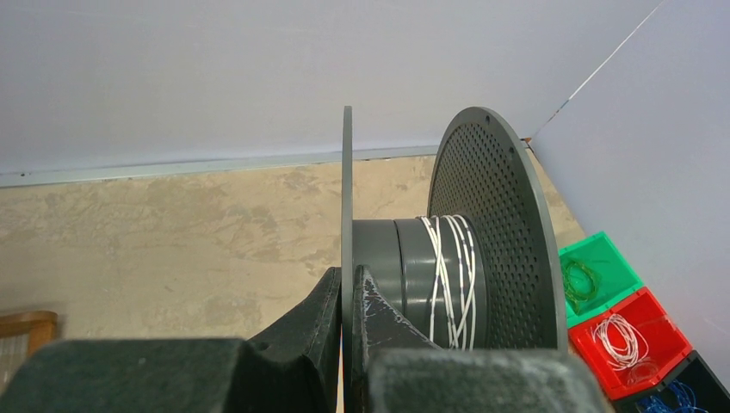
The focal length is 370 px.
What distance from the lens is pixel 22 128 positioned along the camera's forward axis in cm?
48.7

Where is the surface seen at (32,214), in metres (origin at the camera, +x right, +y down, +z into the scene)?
(-0.457, 0.006, 0.494)

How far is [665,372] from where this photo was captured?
1.919ft

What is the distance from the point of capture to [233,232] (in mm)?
570

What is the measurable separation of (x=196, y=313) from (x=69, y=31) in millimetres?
363

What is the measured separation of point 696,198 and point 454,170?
71.7cm

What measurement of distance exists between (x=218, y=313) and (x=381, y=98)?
1.439 ft

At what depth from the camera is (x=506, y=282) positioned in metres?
0.138

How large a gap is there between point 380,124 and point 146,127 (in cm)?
39.6

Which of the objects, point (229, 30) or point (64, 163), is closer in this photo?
point (229, 30)

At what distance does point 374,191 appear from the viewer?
700 millimetres

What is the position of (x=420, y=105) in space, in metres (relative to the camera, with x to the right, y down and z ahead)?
(0.096, -0.201, 0.709)

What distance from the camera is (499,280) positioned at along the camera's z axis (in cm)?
14.3

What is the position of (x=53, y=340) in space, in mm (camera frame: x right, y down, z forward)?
(-362, 149, 418)

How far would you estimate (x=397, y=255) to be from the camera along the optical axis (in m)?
0.158

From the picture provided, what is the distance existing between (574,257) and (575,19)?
435mm

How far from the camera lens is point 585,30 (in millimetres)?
680

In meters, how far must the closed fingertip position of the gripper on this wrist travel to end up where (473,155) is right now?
0.079

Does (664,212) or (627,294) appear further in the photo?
(664,212)

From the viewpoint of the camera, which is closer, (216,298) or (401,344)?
(401,344)

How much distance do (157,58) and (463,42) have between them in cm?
45.4

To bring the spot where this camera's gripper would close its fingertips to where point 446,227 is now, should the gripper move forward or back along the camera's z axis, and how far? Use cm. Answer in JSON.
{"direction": "forward", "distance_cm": 2.0}

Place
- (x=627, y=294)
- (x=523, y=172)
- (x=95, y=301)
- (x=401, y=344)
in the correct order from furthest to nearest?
(x=627, y=294) > (x=95, y=301) > (x=523, y=172) > (x=401, y=344)

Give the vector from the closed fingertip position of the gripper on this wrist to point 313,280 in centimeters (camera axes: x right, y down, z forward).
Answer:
(-8.0, 8.4, 42.1)

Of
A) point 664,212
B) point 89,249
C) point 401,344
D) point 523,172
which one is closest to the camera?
point 401,344

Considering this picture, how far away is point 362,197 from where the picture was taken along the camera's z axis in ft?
2.244

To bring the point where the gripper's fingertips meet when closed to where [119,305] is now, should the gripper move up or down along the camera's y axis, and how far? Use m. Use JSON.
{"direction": "down", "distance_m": 0.097}
